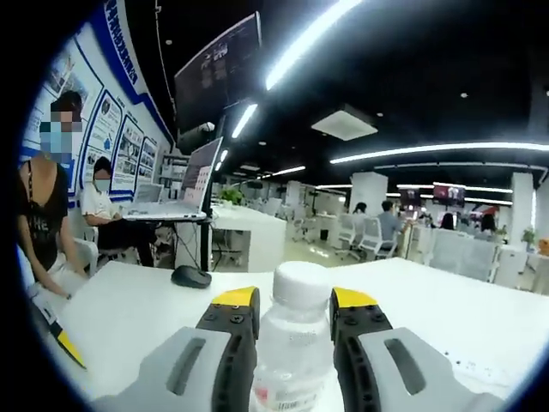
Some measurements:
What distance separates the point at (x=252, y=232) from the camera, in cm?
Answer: About 187.0 cm.
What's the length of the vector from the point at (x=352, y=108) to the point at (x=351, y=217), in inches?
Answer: About 76.7 in.
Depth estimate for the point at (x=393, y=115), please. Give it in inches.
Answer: About 106.1 in.
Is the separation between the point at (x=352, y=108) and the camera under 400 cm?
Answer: Yep.
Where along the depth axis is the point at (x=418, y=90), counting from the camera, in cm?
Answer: About 181.1 cm.
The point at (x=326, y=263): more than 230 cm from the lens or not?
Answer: Yep.
